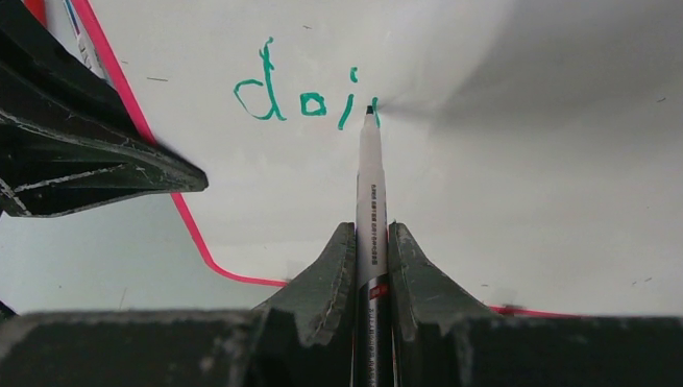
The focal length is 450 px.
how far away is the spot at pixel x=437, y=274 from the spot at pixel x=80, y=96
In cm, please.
18.4cm

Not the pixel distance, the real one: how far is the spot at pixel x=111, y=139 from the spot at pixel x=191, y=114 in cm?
3.8cm

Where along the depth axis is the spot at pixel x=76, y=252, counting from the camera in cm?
36.9cm

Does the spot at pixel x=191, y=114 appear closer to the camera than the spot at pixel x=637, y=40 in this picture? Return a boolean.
False

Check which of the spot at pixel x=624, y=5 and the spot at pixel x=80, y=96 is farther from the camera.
The spot at pixel x=80, y=96

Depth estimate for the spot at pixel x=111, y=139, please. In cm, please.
20.8cm

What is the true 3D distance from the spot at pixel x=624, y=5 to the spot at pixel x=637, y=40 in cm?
1.5cm

